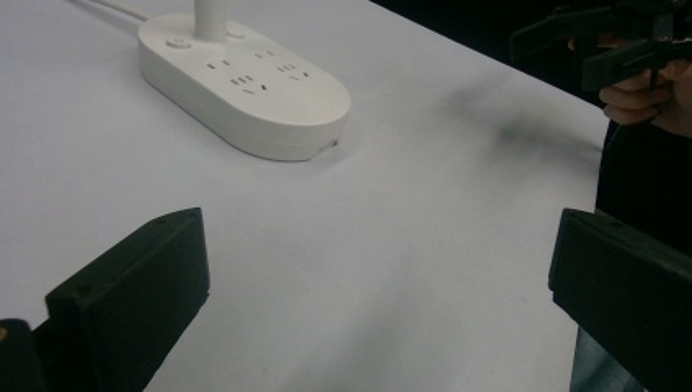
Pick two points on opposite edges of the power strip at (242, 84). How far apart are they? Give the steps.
Actual span ≈ 17.5 cm
Edge pixels: (146, 21), (335, 145)
Apparent span = √((335 - 146)² + (145 - 21)²) = 226 px
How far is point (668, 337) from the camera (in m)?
0.062
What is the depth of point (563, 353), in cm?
18.3
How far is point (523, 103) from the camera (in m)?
0.442
